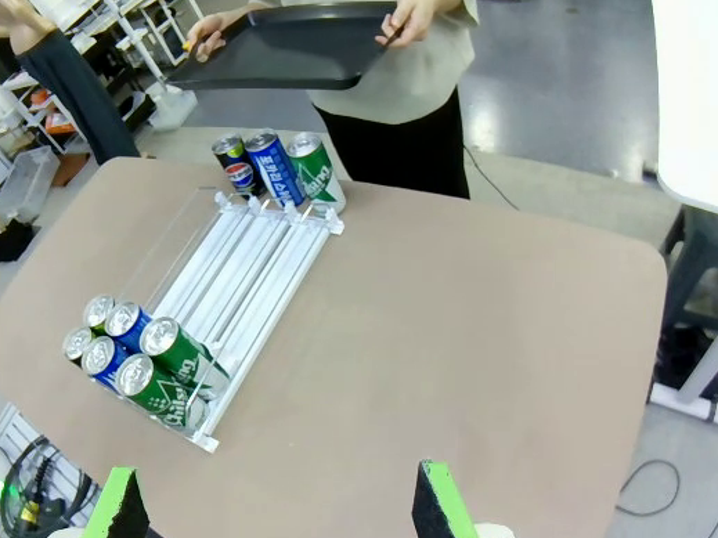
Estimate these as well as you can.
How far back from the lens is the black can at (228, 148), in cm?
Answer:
76.4 centimetres
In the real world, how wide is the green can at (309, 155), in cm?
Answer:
5.2 centimetres
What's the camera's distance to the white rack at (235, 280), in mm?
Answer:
760 millimetres
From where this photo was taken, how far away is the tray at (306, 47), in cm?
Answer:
68.0 centimetres
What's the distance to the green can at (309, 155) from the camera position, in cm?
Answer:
66.6 centimetres
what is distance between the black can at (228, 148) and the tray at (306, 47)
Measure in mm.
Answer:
201 millimetres
